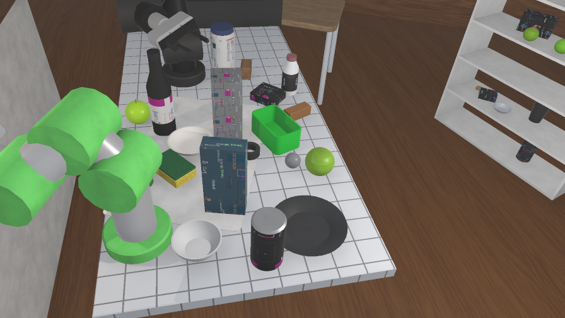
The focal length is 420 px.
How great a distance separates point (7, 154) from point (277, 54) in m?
1.020

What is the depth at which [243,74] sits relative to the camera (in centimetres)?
135.3

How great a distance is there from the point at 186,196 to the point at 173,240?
0.151 metres

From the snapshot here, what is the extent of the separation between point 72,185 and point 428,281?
147.3 centimetres

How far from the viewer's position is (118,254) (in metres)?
0.802

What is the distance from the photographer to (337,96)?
2.454 metres

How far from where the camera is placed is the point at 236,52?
1.505m

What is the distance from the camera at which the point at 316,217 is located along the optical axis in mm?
936

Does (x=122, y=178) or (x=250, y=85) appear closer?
(x=122, y=178)

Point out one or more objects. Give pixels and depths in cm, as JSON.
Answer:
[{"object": "box", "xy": [227, 102], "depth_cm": 102.6}, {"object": "can", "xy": [267, 238], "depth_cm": 75.8}, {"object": "bottle", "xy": [290, 74], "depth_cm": 126.3}, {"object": "jar", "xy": [222, 45], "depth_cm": 130.1}]

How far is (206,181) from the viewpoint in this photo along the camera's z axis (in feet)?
2.851

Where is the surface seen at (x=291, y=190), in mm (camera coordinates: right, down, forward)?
(20, 76, 1000)

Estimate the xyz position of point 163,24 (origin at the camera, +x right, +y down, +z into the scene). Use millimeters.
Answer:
(-295, -333, 1046)

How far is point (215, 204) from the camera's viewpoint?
91.4 centimetres

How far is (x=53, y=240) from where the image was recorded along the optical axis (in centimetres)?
148.6

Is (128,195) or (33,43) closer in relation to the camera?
(128,195)

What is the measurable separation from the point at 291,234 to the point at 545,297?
1.178m

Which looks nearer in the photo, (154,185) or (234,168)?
(234,168)
